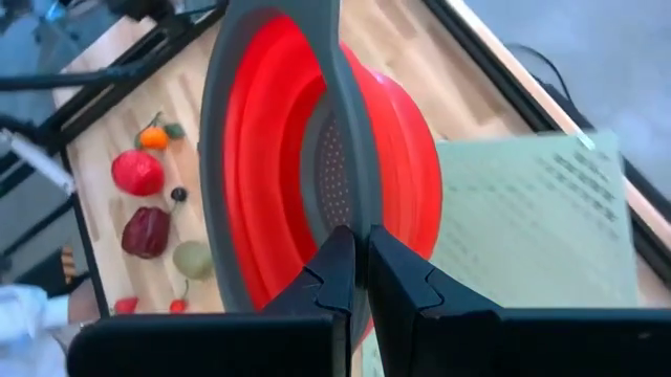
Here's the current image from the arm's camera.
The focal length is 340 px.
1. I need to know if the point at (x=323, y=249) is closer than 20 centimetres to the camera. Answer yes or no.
Yes
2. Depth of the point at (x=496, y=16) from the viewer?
About 1.249 metres
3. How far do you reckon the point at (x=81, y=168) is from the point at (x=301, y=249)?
About 0.706 metres
